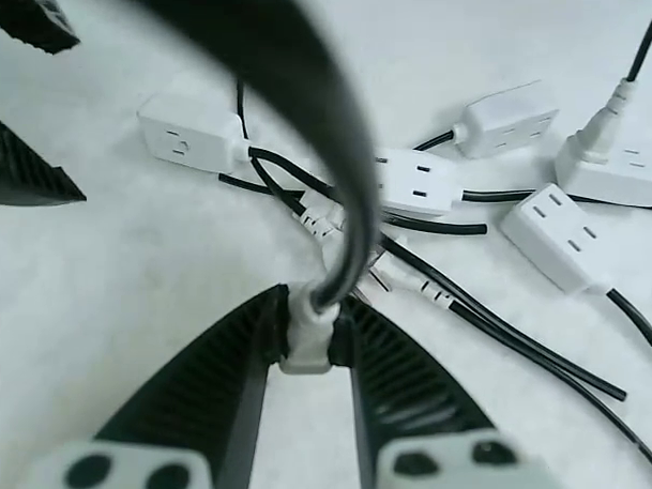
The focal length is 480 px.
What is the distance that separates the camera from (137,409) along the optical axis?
3.40 inches

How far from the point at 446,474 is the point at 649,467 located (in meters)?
0.17

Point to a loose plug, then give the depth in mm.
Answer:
(319, 224), 216 mm

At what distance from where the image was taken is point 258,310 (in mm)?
123

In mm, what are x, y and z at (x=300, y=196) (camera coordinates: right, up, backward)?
(-13, 24, -240)

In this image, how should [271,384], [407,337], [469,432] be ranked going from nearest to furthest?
[469,432]
[407,337]
[271,384]

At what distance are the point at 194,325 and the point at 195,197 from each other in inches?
2.64

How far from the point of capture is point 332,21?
0.31 metres

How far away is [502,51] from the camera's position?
0.989 feet

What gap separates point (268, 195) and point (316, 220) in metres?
0.04

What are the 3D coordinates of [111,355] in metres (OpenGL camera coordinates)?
(-0.088, -0.046, -0.203)

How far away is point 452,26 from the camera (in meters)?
0.31

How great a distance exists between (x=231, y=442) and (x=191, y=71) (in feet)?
0.82

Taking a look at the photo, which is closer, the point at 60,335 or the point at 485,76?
the point at 60,335

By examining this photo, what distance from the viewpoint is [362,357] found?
4.09 inches

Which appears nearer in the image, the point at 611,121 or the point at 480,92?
the point at 611,121

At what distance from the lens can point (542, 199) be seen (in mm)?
224

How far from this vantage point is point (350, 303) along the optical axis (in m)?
0.13
